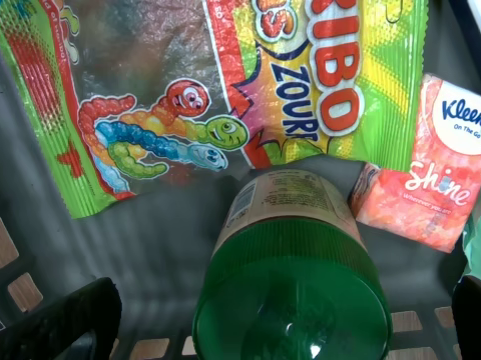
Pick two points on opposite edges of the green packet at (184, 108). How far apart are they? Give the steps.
Physical size ≈ 17.3 cm
Edges: (25, 108), (416, 108)
Size in pixels = 416 − 25 = 391 px
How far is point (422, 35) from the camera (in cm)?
12.8
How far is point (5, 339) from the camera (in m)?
0.062
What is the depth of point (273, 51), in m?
0.123
